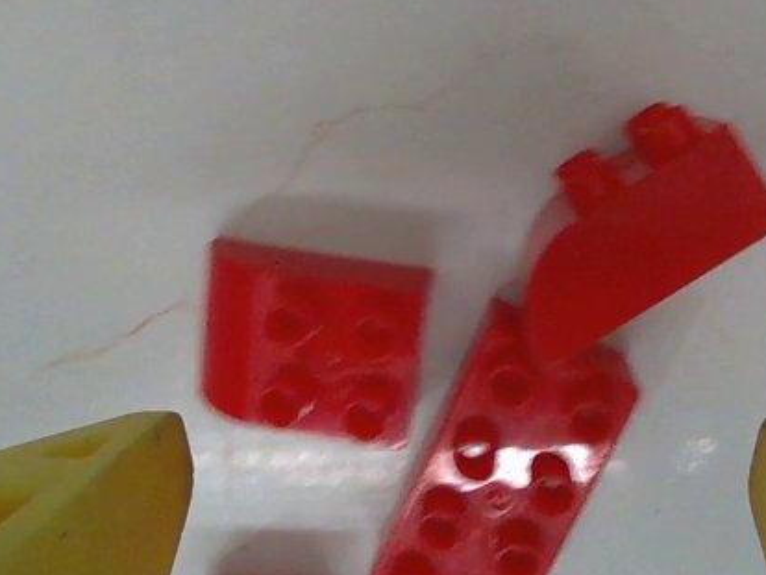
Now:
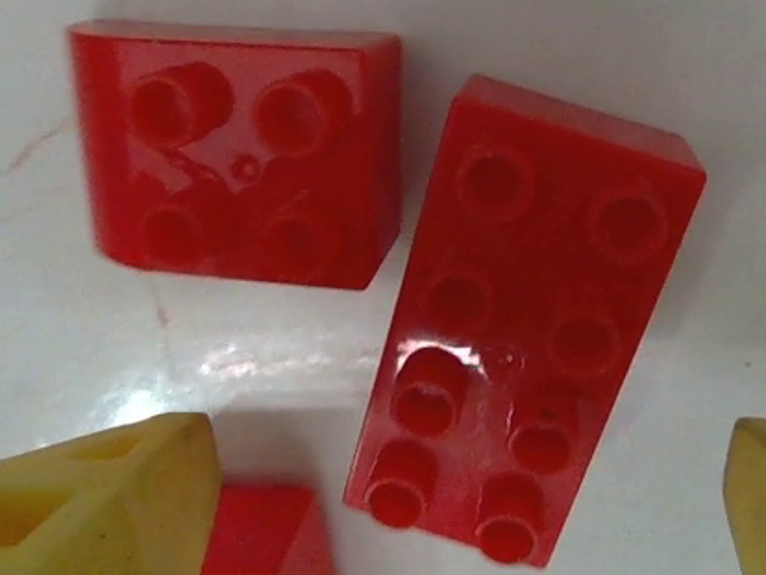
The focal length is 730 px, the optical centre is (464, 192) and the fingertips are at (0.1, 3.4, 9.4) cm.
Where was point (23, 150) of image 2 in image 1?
[143, 321]
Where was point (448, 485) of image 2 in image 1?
out of view
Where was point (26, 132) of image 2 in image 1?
[150, 308]
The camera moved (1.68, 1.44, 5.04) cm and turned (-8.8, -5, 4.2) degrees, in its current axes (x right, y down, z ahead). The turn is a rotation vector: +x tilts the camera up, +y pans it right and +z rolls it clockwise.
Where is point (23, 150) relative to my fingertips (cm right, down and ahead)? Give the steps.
In image 1: (143, 321)
Lens distortion: small
With the camera's turn undone = (143, 321) rotated by (8.8, 5, -4.2) degrees = (227, 225)
Shift in x = 227 − 23 = 204 px
Pixels from centre = 227 − 464 = -237 px
Depth = (focal length × move right − pixels from centre × move ahead) ÷ shift = (730 × 1.68 − (-237) × 5.04) ÷ 204 = (1226.4 − (-1194.48)) ÷ 204 = 2420.88 ÷ 204 = 11.9 cm
Right of the camera = (x − centre x) × depth ÷ focal length = (23 − 464) × 11.9 ÷ 730 = -7.2 cm
Down from the camera = (y − centre y) × depth ÷ focal length = (150 − 192) × 11.9 ÷ 730 = -0.7 cm
From the fingertips = (right, down, depth) − fingertips = (-7.2, -0.7, 11.9) − (0.1, 3.4, 9.4) = (-7.3, -4.1, 2.5) cm
Between the fingers? no
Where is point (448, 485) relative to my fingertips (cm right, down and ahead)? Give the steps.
In image 1: out of view, so can't triangulate
Depth by eye ≈ 10.2 cm
Right of the camera = (x − centre x) × depth ÷ focal length = (448 − 464) × 10.2 ÷ 730 = -0.2 cm
Down from the camera = (y − centre y) × depth ÷ focal length = (485 − 192) × 10.2 ÷ 730 = 4.1 cm
From the fingertips = (right, down, depth) − fingertips = (-0.2, 4.1, 10.2) − (0.1, 3.4, 9.4) = (-0.3, 0.7, 0.8) cm
Between the fingers? maybe
